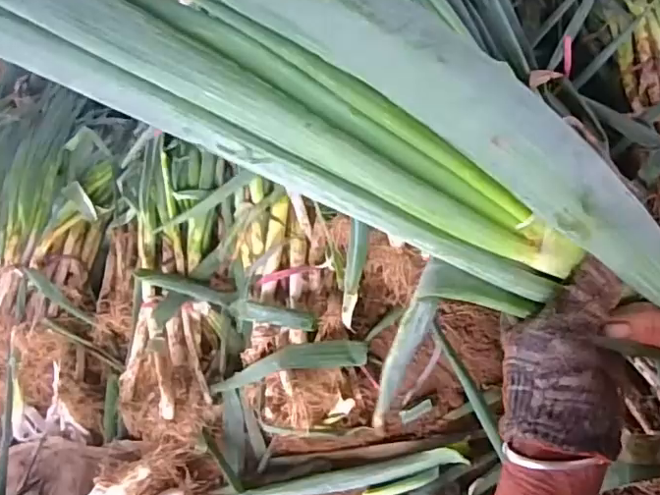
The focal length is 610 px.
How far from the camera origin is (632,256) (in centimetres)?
26.1

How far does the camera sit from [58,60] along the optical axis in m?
0.254

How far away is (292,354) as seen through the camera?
0.854 metres

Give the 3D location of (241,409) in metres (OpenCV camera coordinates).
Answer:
(-0.149, 0.267, 0.975)

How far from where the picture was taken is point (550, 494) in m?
0.268

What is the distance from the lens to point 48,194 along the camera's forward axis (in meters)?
1.394

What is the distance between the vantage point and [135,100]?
265 mm

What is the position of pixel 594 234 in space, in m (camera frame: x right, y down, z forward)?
(0.119, -0.008, 0.255)

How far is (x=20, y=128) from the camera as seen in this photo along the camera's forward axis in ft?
5.054

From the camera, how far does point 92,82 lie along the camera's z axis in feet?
0.857

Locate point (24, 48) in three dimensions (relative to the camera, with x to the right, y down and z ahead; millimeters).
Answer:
(-146, -97, 252)

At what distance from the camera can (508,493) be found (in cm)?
28.3
